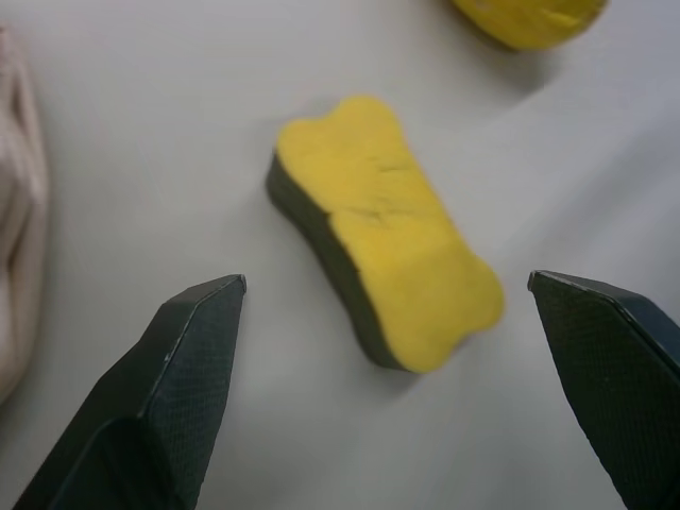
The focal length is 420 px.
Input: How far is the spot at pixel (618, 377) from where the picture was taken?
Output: Approximately 69 mm.
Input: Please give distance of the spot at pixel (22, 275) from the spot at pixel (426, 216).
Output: Around 95 mm, point to point.
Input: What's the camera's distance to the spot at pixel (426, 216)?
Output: Estimated at 116 mm.
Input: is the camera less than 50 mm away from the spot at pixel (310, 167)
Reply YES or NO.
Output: NO
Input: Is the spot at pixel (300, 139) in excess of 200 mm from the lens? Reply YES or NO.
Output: NO
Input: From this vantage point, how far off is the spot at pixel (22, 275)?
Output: Roughly 85 mm.
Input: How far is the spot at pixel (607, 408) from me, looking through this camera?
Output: The camera is 72 mm from the spot at pixel (607, 408).
